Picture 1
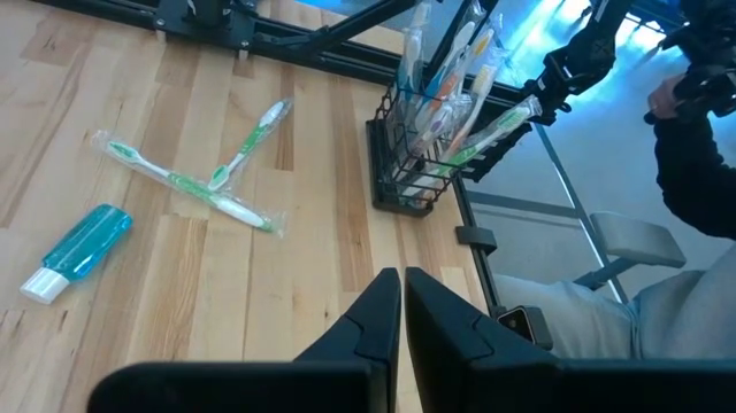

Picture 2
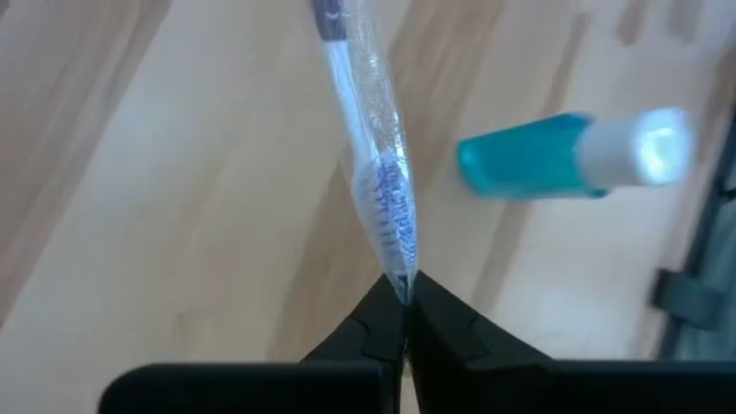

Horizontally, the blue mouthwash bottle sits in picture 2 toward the right.
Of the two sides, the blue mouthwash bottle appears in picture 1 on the left.
